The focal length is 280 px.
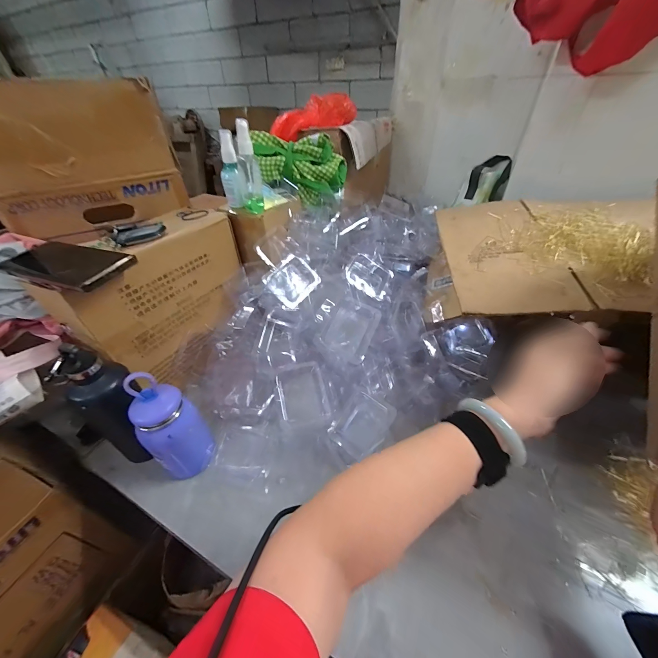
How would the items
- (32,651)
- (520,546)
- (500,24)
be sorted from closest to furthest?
(520,546), (32,651), (500,24)

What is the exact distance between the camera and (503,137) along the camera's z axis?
0.762 m

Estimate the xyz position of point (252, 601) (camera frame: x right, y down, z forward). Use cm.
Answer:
(-4.6, 16.4, 16.9)

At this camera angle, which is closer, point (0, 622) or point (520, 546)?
point (520, 546)

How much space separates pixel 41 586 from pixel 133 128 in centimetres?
94.1

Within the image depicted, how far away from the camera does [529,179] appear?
0.712 meters

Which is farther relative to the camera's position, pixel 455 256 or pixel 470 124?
pixel 470 124

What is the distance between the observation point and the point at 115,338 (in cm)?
41.1

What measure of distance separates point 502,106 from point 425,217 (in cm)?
34.4

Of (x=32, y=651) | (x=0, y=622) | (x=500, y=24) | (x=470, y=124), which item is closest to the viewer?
(x=0, y=622)

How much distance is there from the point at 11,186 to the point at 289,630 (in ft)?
2.462

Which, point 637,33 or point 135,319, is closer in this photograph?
point 135,319

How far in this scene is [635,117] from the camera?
547 millimetres

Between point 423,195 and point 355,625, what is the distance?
1019 millimetres

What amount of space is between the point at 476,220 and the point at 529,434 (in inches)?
19.29

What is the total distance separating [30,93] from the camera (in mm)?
441

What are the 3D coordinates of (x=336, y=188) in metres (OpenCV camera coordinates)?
(0.016, -0.300, 0.598)

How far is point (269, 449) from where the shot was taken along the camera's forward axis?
44.3cm

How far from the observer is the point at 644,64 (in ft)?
1.684

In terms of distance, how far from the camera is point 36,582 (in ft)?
1.472

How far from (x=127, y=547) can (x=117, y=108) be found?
95.1 centimetres

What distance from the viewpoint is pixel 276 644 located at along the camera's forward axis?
0.494 ft

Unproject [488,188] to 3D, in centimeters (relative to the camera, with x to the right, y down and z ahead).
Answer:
(43.0, -38.1, 75.8)
